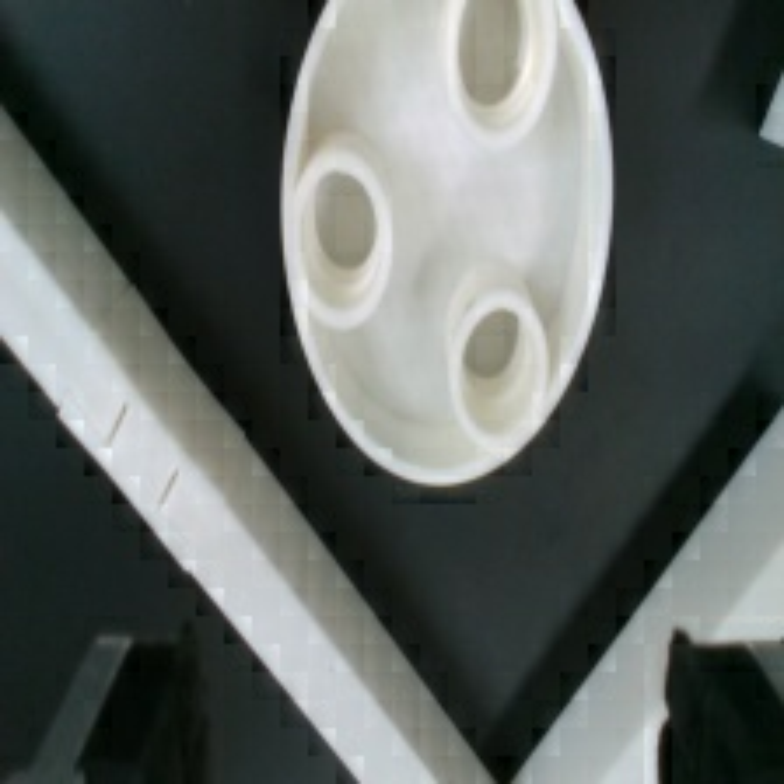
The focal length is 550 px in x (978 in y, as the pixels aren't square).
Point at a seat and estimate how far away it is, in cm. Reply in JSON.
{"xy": [439, 229], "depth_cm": 19.0}
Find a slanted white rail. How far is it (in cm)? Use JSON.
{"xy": [211, 491], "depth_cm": 18.9}
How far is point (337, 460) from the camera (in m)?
0.220
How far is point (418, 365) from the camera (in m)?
0.200
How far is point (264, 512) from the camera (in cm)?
20.4
